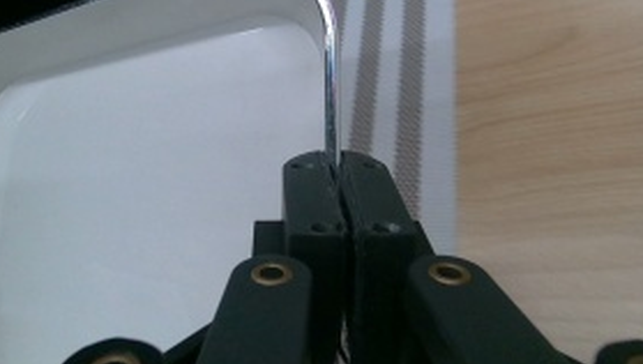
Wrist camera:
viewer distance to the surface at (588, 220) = 0.18 m
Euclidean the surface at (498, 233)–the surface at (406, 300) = 0.13 m
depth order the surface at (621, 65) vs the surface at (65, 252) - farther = the surface at (621, 65)
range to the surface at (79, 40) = 0.17 m
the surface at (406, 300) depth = 0.07 m
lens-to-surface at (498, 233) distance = 0.19 m
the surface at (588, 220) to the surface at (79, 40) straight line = 0.19 m
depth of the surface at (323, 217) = 0.08 m
